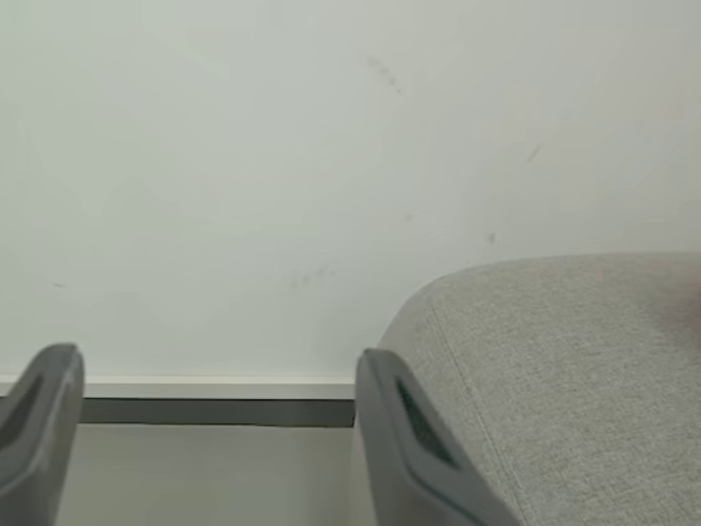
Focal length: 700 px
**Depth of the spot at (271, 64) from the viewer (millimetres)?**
694 millimetres

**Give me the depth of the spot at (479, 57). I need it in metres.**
0.714 metres

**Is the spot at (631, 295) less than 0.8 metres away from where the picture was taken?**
Yes

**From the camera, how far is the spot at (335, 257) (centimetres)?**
78.6 centimetres

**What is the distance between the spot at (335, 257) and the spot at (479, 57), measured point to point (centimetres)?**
24.4 centimetres

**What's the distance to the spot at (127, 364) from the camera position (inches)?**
32.1 inches

